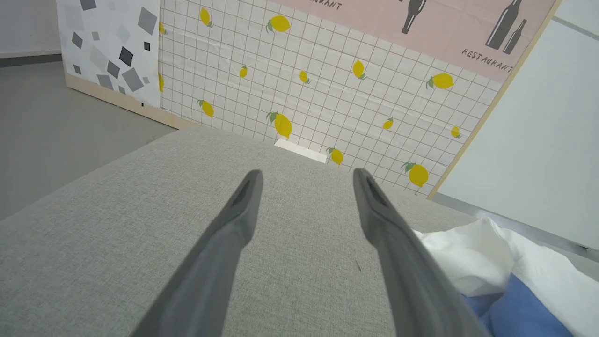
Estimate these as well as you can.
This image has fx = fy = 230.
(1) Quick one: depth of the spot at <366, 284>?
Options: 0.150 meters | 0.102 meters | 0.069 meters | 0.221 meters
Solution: 0.221 meters
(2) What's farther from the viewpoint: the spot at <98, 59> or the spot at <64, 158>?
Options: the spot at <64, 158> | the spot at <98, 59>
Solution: the spot at <98, 59>
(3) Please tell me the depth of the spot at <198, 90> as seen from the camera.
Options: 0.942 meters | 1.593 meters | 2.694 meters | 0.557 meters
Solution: 0.942 meters
